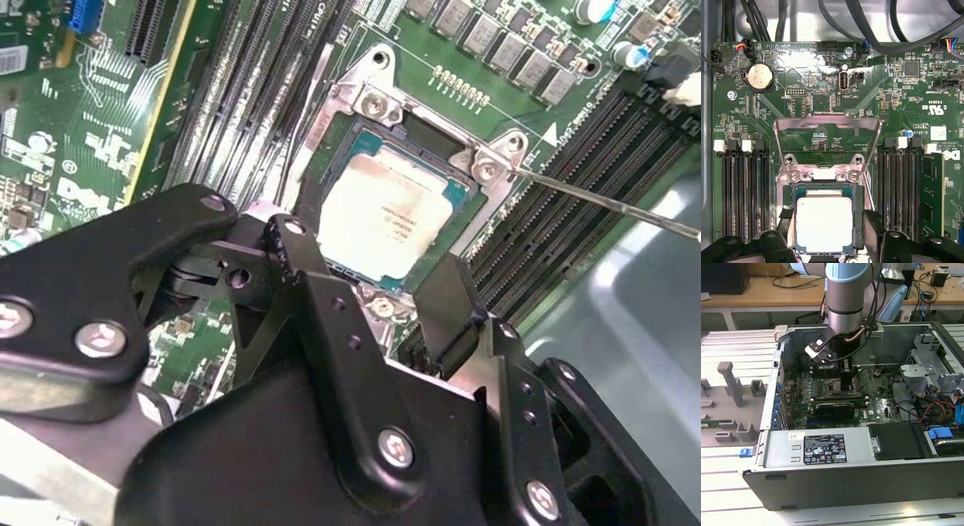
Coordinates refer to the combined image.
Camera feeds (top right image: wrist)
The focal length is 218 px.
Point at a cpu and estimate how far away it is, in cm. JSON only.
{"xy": [825, 224], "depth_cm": 17.0}
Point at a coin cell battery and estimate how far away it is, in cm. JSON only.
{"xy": [759, 76], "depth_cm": 17.2}
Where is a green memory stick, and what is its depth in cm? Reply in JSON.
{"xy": [930, 192], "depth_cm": 16.0}
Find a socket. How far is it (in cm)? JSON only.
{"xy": [823, 184], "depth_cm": 17.3}
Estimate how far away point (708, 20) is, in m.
0.174
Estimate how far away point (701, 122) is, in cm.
16.6
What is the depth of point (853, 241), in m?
0.174
